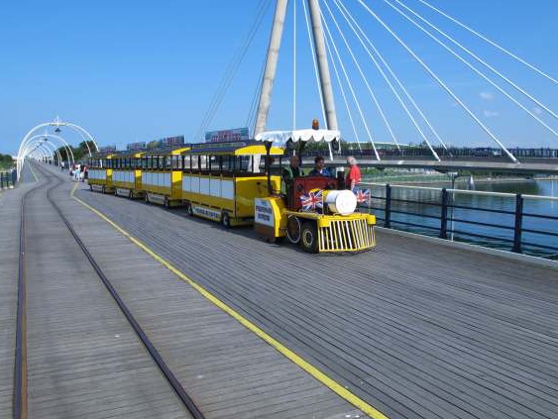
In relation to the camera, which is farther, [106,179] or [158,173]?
[106,179]

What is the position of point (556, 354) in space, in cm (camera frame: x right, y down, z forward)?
(302, 158, 525)

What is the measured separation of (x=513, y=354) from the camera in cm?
526

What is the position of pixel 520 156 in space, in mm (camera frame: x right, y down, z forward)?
(13194, -2922, 26204)

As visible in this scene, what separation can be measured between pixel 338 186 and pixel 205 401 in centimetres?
800

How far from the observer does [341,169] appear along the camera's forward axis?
12306 millimetres

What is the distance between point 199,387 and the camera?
179 inches

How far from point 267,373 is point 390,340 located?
1679mm

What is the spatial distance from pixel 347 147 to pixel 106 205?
36.3m

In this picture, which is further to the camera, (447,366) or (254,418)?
(447,366)

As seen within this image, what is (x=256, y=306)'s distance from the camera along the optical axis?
6974mm

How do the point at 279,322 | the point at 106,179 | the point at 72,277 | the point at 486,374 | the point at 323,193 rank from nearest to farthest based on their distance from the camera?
the point at 486,374 < the point at 279,322 < the point at 72,277 < the point at 323,193 < the point at 106,179

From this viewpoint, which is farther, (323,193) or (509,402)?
(323,193)

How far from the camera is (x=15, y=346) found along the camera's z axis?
564 cm

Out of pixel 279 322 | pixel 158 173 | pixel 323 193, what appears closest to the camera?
pixel 279 322

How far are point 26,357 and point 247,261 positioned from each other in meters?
5.12

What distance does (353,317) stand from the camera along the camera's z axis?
647 cm

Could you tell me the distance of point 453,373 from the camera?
481 cm

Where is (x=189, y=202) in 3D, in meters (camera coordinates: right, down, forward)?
(-3.39, -0.27, 18.20)

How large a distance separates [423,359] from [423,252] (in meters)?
5.79

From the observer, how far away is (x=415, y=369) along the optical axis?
490 cm

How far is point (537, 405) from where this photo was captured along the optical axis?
420cm

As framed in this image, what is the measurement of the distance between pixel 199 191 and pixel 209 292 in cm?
976
